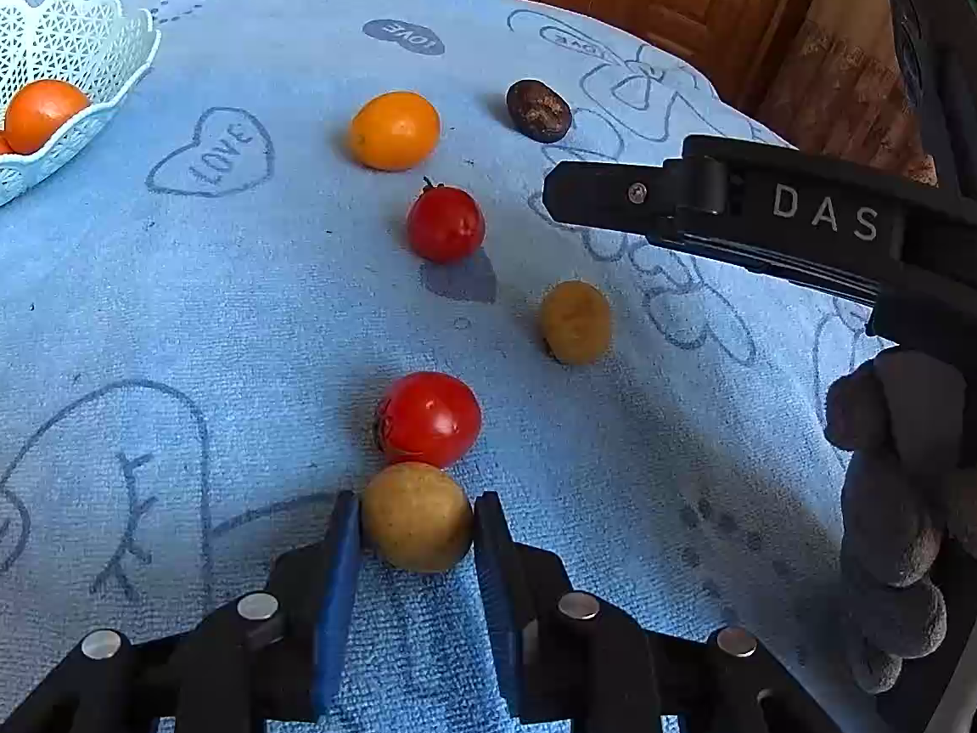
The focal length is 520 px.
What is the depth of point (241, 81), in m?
0.261
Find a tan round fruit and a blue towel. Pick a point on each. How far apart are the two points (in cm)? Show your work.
Tan round fruit: pixel (417, 513), depth ≈ 11.1 cm
Blue towel: pixel (53, 417), depth ≈ 12.7 cm
Difference in the image plane ≈ 10.8 cm
Depth difference = 12.7 − 11.1 = 1.6 cm
Distance = √(difference in the image plane² + depth difference²) = √(10.8² + 1.6²) = 10.9 cm
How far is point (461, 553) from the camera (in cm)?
11.6
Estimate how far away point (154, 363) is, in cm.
14.5
